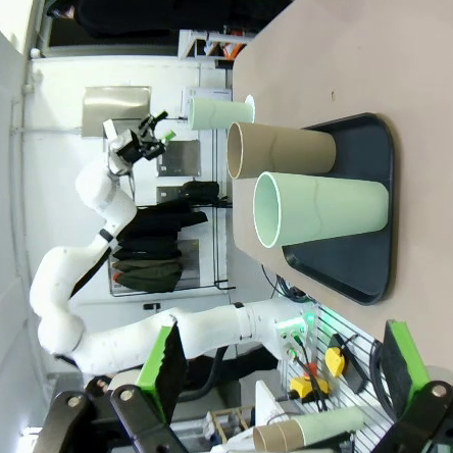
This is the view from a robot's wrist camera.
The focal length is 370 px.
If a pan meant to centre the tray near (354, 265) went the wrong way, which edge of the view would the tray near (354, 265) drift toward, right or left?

Right

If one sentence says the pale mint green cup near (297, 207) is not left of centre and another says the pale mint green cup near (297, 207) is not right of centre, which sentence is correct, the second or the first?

The first

